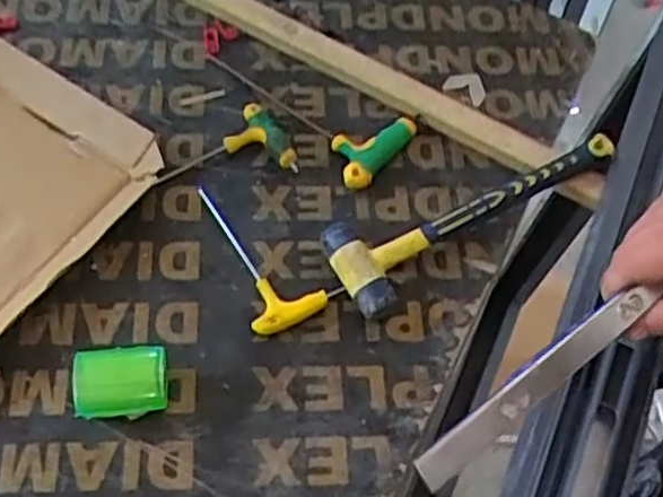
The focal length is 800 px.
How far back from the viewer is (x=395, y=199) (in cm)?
66.5

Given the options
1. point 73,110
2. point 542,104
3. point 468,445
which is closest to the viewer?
point 468,445

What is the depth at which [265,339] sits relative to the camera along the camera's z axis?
59.9 cm

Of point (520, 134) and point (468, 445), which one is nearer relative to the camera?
point (468, 445)

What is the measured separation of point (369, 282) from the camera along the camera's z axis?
1.987 feet

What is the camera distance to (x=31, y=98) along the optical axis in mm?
663

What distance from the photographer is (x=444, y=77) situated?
734mm

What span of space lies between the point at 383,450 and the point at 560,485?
0.411 ft

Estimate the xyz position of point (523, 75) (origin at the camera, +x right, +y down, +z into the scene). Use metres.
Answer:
(0.179, -0.162, 0.753)

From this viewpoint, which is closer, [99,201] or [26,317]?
[26,317]

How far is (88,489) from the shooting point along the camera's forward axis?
53.9 centimetres

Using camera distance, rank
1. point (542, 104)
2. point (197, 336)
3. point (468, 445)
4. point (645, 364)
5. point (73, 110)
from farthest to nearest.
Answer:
1. point (542, 104)
2. point (73, 110)
3. point (197, 336)
4. point (645, 364)
5. point (468, 445)

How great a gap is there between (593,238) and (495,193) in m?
0.09

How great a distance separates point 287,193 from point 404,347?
15.9cm

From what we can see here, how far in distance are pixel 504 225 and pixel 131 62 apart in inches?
13.99

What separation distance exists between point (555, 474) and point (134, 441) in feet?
0.92

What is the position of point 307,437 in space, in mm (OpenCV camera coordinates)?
(-17, 134, 569)

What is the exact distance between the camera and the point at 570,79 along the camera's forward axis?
29.67 inches

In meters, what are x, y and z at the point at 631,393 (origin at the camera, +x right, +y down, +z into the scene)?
(0.197, 0.095, 0.530)

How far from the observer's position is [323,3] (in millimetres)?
766

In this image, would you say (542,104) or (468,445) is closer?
(468,445)

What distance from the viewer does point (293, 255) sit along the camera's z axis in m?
0.64

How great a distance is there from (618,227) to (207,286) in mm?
317
